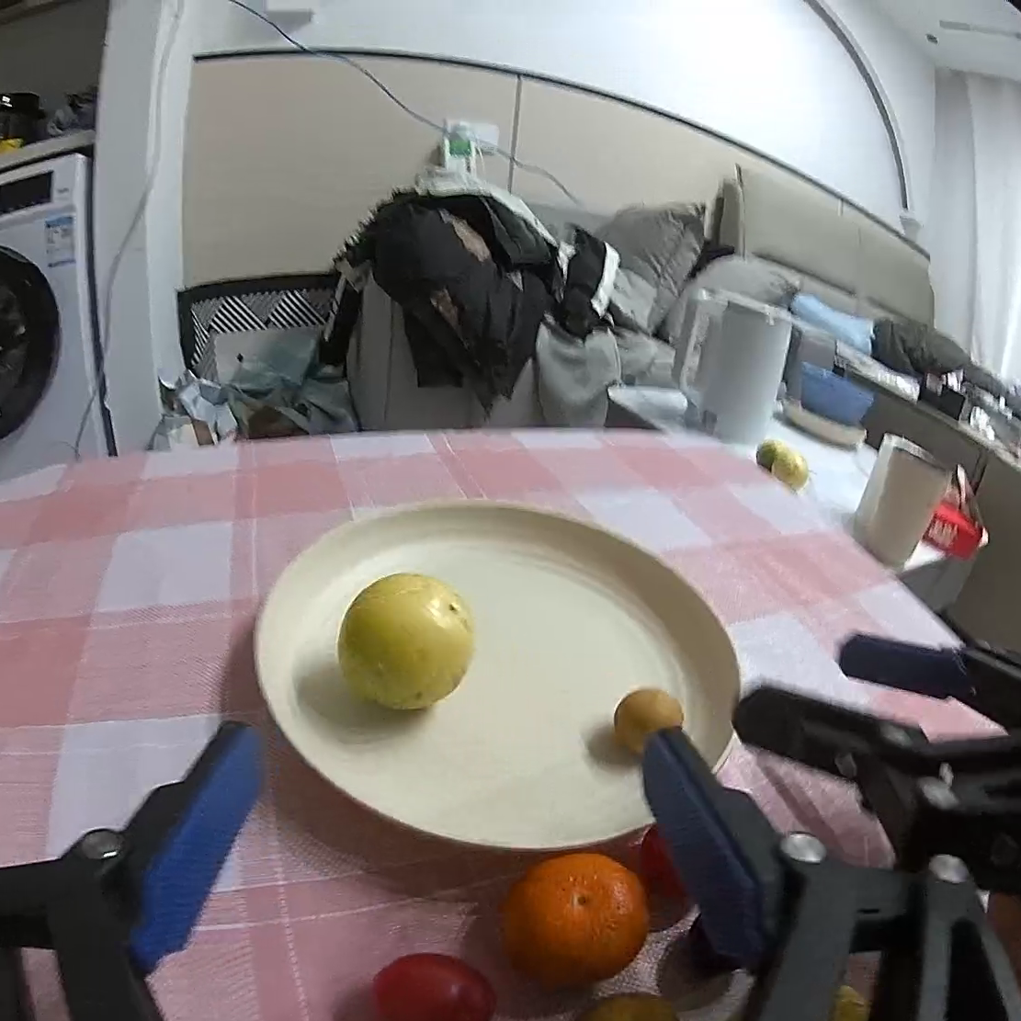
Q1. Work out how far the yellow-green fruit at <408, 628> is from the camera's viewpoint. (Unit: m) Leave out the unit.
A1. 0.188

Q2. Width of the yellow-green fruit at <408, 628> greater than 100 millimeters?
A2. No

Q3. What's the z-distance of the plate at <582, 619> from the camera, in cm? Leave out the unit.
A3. 26.4

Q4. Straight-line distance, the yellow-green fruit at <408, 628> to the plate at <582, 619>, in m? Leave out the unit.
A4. 0.108

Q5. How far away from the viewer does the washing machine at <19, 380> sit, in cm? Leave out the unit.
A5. 98.8

